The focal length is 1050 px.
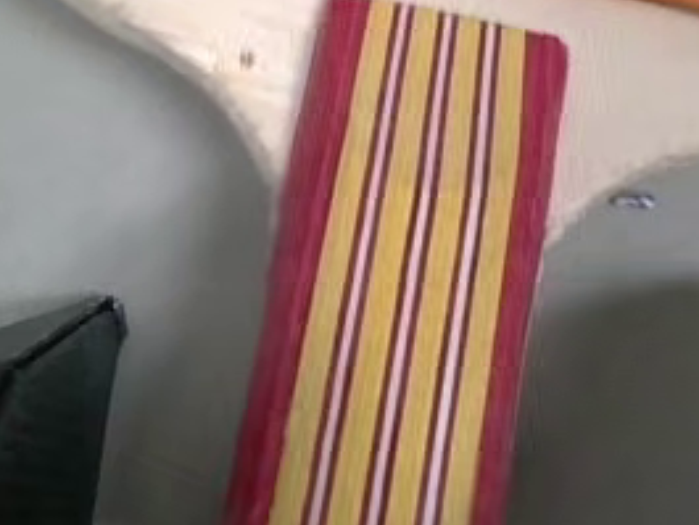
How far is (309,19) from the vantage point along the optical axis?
0.105 m

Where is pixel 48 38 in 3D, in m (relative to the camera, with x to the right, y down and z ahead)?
(-0.034, -0.026, 0.118)

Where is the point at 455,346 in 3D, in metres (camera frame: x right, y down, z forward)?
(0.009, 0.007, 0.089)

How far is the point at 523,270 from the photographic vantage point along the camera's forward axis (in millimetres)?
96

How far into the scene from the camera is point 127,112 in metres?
0.117

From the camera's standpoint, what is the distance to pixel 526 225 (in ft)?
0.321

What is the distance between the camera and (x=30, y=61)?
0.383ft

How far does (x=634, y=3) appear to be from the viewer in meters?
0.109

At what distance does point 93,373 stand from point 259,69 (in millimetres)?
34

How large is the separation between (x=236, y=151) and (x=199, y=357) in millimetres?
24

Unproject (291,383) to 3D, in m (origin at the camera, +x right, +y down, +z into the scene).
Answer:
(-0.005, 0.010, 0.084)

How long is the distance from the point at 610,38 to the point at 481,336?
0.124ft

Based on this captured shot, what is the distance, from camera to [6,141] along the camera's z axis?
0.371ft

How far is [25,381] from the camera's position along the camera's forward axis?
75 mm

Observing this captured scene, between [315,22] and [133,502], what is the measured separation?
5.1 cm

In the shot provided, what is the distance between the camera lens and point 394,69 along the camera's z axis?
3.92 inches
